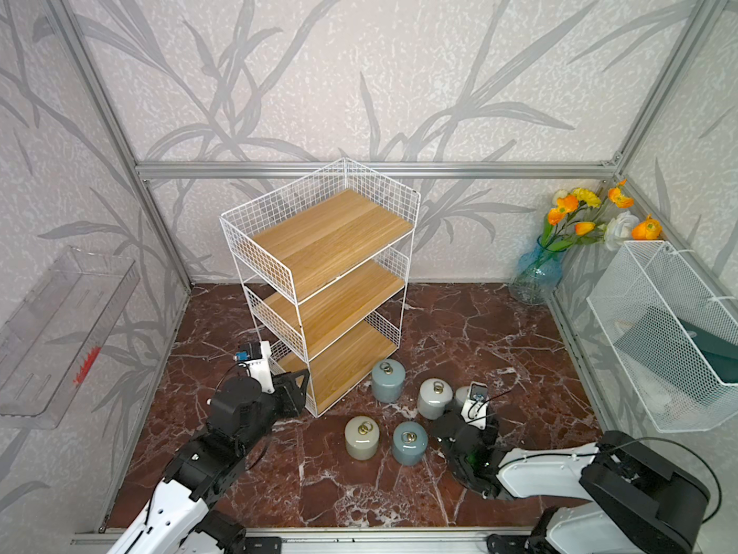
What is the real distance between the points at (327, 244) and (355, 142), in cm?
35.8
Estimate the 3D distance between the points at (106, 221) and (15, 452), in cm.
50.8
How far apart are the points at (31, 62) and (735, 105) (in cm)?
125.5
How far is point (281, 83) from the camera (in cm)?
83.4
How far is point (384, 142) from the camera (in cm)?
93.4
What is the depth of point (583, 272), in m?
1.145
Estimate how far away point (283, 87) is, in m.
0.839
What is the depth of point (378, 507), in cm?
81.1
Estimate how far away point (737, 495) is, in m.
0.687
